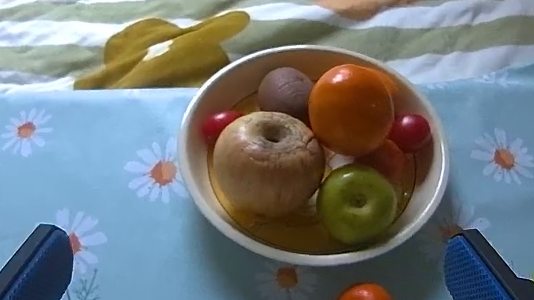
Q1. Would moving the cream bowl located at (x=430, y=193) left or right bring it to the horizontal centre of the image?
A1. Left

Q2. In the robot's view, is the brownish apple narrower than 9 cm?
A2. Yes

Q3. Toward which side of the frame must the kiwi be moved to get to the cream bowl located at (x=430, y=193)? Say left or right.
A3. Right

